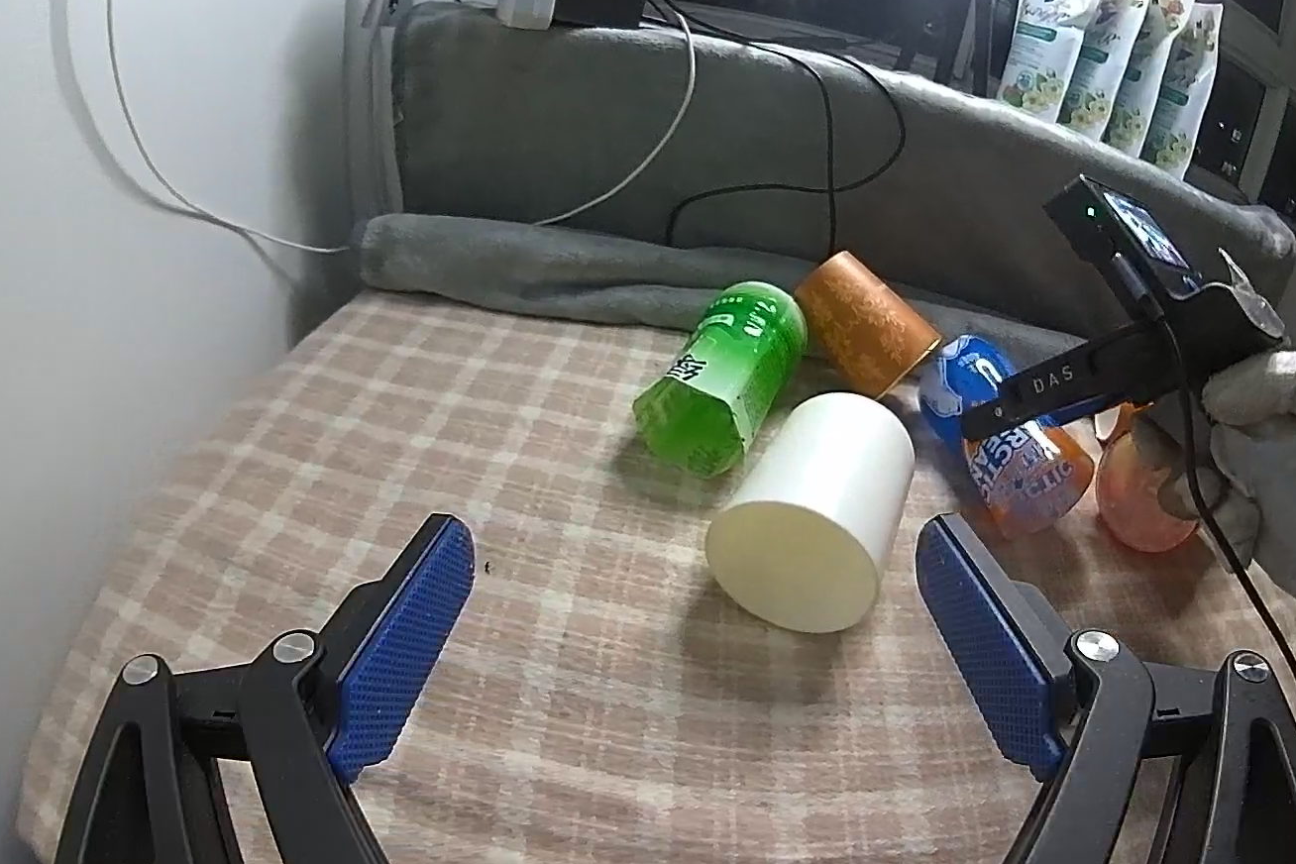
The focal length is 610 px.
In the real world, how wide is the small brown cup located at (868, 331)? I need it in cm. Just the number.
5.7
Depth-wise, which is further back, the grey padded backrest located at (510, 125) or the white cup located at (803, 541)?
grey padded backrest
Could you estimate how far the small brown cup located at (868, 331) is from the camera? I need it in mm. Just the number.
353
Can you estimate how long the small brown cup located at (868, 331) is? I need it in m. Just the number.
0.084
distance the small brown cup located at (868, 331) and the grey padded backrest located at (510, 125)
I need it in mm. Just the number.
291
